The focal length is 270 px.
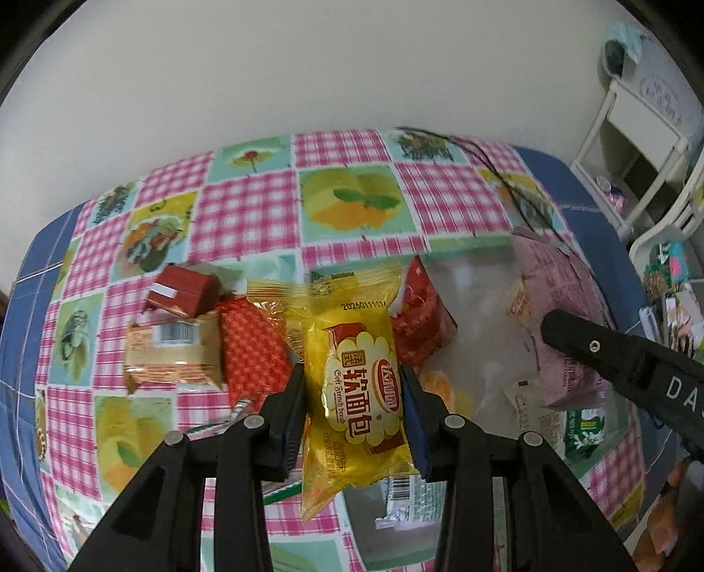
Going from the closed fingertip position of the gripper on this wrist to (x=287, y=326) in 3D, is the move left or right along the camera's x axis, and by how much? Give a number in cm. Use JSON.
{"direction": "left", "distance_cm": 2.7}

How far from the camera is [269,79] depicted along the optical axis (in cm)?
25.9

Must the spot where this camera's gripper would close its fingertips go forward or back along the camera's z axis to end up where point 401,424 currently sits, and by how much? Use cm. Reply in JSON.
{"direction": "back", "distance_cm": 3.5}

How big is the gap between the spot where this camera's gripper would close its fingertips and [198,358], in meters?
0.119

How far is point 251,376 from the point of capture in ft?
0.618

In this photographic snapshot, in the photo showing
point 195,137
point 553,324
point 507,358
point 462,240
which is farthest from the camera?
point 195,137

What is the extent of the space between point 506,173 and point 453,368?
320 millimetres

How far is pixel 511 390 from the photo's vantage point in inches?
7.33

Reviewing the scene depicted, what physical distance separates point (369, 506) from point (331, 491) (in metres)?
0.095

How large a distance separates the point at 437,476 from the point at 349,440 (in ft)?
0.112

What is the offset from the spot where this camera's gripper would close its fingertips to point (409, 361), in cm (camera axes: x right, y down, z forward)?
(3.8, 0.3, 3.8)

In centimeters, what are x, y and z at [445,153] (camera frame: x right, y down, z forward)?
(13.7, -21.6, 33.3)

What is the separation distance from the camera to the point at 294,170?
0.300 meters

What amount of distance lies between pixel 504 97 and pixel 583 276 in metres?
0.413

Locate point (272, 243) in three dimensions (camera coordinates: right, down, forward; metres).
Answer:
(-0.076, -0.057, 0.251)

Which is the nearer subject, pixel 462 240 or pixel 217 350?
pixel 217 350

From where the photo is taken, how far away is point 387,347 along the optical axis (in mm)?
99

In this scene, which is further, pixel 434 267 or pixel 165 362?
pixel 434 267

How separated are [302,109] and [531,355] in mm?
414

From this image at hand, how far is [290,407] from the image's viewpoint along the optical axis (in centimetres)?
8.6

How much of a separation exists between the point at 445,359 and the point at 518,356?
0.075 meters

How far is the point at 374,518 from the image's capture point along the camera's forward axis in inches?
5.91

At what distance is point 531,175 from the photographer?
33.9 cm

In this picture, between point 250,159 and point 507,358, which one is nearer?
point 507,358

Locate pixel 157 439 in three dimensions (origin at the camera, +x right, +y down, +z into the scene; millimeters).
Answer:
(-166, 118, 165)

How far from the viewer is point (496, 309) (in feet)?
0.749

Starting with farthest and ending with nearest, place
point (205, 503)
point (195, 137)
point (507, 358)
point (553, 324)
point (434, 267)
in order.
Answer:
point (195, 137)
point (434, 267)
point (507, 358)
point (205, 503)
point (553, 324)
